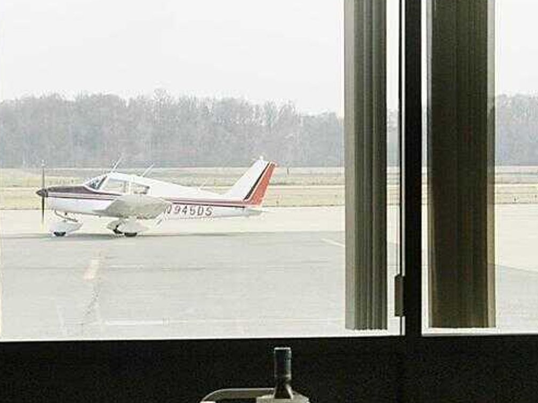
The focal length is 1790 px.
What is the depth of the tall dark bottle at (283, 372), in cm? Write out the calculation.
Opposite edges: (283, 346), (283, 399)
Real span ≈ 11.7 cm
Apparent span = 399 − 346 = 53 px
Distance from the camera = focal length × real span ÷ apparent span = 1790 × 11.7 ÷ 53 = 395.2 cm
